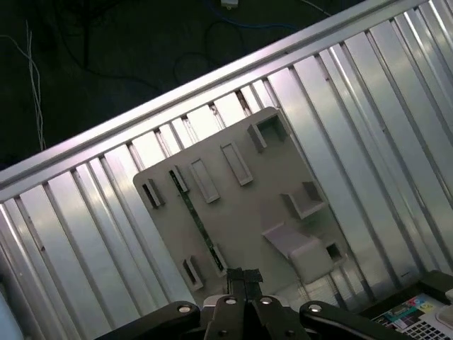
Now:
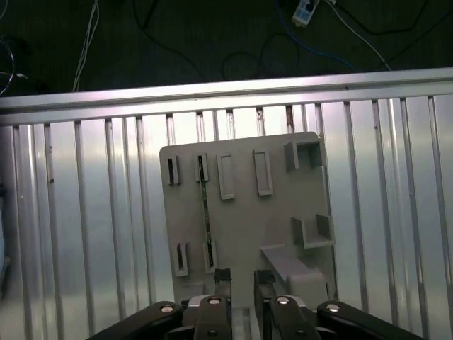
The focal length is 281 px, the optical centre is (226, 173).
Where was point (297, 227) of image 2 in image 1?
[288, 201]
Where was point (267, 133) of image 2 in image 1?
[227, 124]
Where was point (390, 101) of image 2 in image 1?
[331, 50]
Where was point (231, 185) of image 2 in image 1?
[211, 187]
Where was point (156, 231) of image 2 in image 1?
[159, 256]
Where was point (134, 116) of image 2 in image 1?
[96, 157]
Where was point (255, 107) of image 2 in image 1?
[206, 104]
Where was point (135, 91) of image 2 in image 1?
[88, 133]
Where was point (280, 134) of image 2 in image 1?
[239, 121]
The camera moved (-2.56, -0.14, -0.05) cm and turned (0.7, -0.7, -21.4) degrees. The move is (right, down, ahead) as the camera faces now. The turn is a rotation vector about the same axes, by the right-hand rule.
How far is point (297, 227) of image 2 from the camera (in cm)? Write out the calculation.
In image 1: (288, 201)
Lens distortion: small
Without the rotation = (288, 201) rotated by (-0.7, 0.7, 21.4) degrees = (276, 226)
Disparity in x = 276 − 297 = -21 px
Pixels from centre = 276 − 226 = 50 px
Depth = (focal length × move right − pixels from centre × move ahead) ÷ disparity = (281 × (-2.56) − 50 × (-0.05)) ÷ (-21) = (-719.36 − (-2.5)) ÷ (-21) = -716.86 ÷ (-21) = 34.1 cm
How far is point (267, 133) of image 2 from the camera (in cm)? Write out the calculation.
In image 1: (227, 124)
Lens distortion: small
Without the rotation = (227, 124) rotated by (-0.7, 0.7, 21.4) degrees = (248, 132)
Disparity in x = 248 − 267 = -19 px
Pixels from centre = 248 − 226 = 22 px
Depth = (focal length × move right − pixels from centre × move ahead) ÷ disparity = (281 × (-2.56) − 22 × (-0.05)) ÷ (-19) = (-719.36 − (-1.1)) ÷ (-19) = -718.26 ÷ (-19) = 37.8 cm
